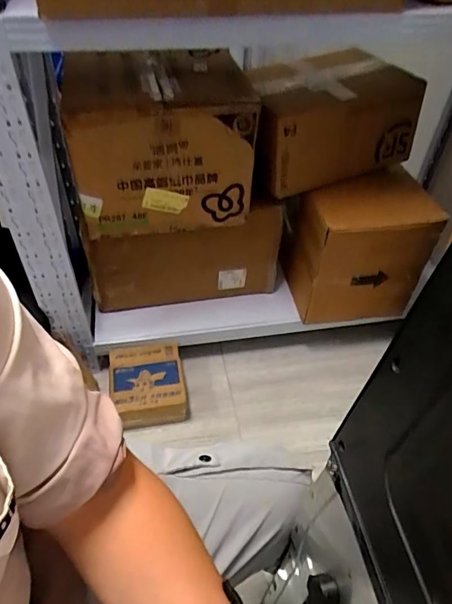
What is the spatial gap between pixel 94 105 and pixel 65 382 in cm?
77.3

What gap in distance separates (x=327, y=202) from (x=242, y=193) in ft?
0.711

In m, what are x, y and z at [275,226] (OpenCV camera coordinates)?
(0.140, -0.212, 1.254)

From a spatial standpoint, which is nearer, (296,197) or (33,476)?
(33,476)

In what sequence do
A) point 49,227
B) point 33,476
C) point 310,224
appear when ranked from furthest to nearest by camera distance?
point 310,224 → point 49,227 → point 33,476

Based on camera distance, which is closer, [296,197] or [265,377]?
[296,197]

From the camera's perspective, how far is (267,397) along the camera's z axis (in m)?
1.329

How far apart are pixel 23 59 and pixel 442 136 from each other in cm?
121.7

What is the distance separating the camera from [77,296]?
44.94 inches

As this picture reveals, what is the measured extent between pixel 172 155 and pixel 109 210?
0.633 ft

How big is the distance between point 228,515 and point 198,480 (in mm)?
55

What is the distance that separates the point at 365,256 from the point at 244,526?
766 mm

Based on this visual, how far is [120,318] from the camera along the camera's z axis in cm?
135.9

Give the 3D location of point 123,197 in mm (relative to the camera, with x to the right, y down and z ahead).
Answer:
(-233, -238, 1014)

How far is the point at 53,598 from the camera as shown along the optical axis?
411mm

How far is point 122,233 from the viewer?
108.6 cm

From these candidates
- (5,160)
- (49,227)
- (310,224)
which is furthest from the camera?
(310,224)

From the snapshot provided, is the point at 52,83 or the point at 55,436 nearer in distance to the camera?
the point at 55,436

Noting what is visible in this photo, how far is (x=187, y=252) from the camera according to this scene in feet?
4.037

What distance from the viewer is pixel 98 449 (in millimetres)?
321

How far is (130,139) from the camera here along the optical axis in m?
0.924

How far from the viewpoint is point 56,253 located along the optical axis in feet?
3.427

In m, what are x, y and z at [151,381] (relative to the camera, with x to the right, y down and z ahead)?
(-0.206, 0.220, 1.228)
